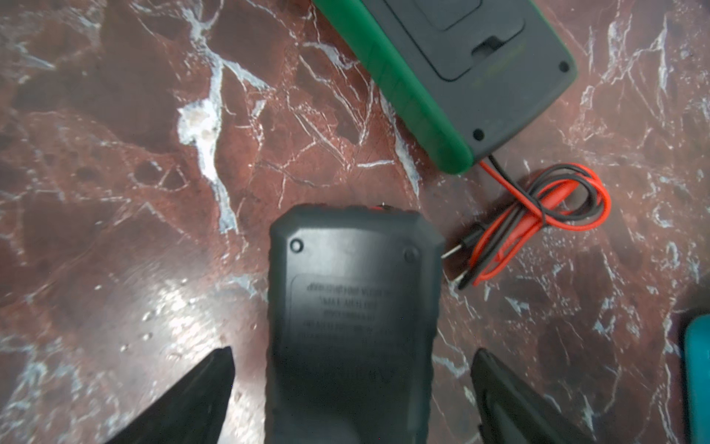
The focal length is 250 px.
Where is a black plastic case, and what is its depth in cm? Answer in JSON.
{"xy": [356, 259], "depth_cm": 8.8}
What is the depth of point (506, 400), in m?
0.075
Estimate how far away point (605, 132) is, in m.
0.172
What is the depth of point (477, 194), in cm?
15.3
